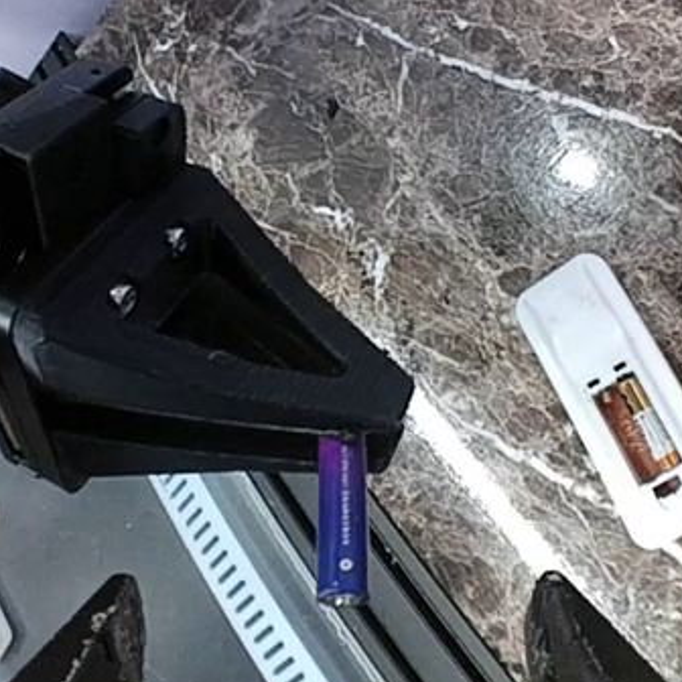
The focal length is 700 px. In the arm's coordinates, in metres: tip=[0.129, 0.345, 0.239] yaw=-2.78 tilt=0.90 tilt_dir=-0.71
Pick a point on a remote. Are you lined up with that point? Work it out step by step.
Remote: at (626, 398)
Going straight down, the gripper lands at: (608, 507)
Offset right in the image ≈ 0.013 m
Offset up in the image ≈ 0.046 m
Image right, in the arm's axes = (cos(yaw), sin(yaw)) = (cos(-2.78), sin(-2.78)) = (-0.935, -0.354)
Image up, in the arm's axes = (-sin(yaw), cos(yaw)) = (0.354, -0.935)
Move = offset right * image right + offset up * image up = 0.013 * (-0.935, -0.354) + 0.046 * (0.354, -0.935) = (0.004, -0.048) m
New position = tip + move = (0.129, 0.345) + (0.004, -0.048) = (0.133, 0.297) m
Distance to move = sqrt(0.004^2 + (-0.048)^2) = 0.048 m
Lined up (within 0.02 m)? 0.048 >= 0.02, so no
